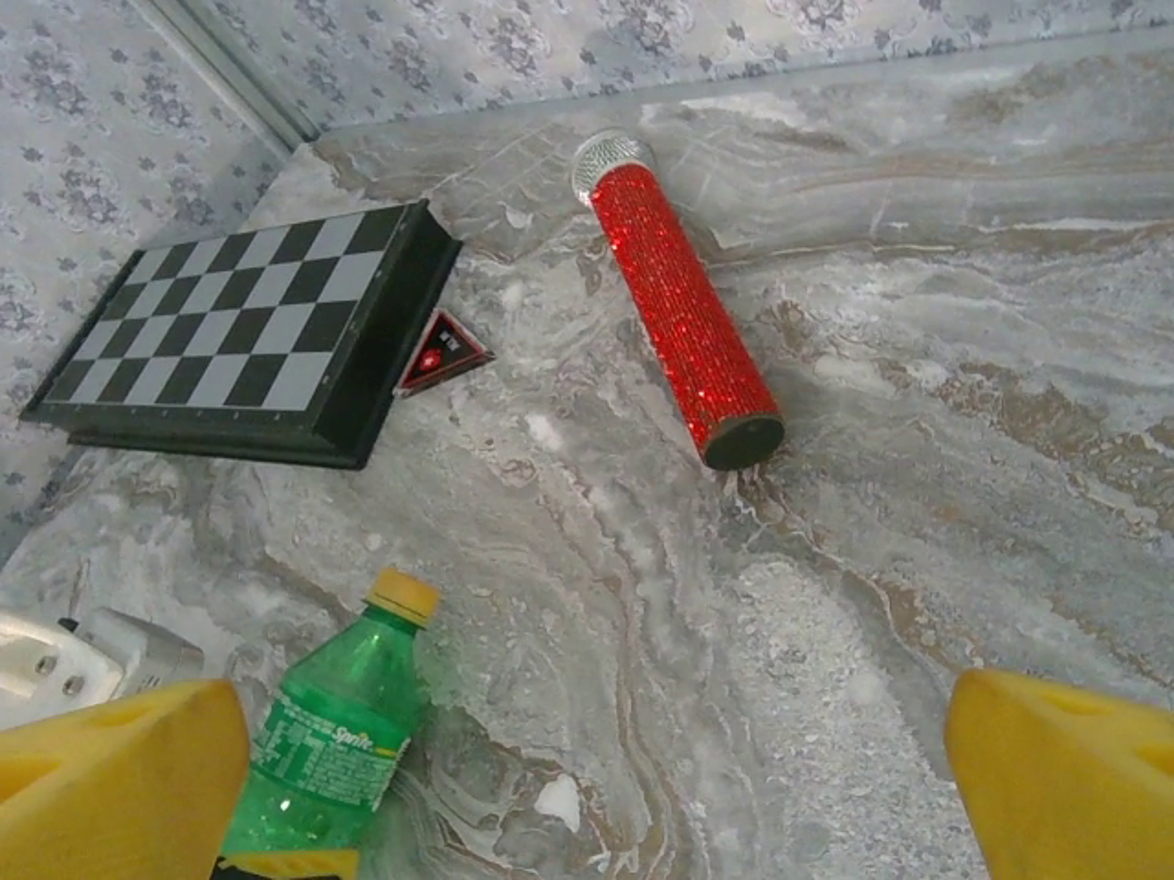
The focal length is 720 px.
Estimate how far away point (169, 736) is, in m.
0.079
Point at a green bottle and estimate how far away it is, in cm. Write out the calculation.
Pixel: (343, 714)
Opposite edges: (277, 696), (400, 752)
Span in the image = √((400 − 277)² + (752 − 696)²) = 135 px
Actual span ≈ 5.5 cm
Depth = focal length × actual span ÷ span in the image = 720 × 5.5 ÷ 135 = 29.3 cm
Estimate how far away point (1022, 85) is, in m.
0.358
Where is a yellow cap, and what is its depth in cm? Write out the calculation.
Pixel: (397, 591)
Opposite edges: (374, 582), (434, 610)
Span in the image = √((434 − 374)² + (610 − 582)²) = 66 px
Actual span ≈ 3.0 cm
Depth = focal length × actual span ÷ span in the image = 720 × 3.0 ÷ 66 = 32.7 cm
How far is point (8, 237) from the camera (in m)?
0.567
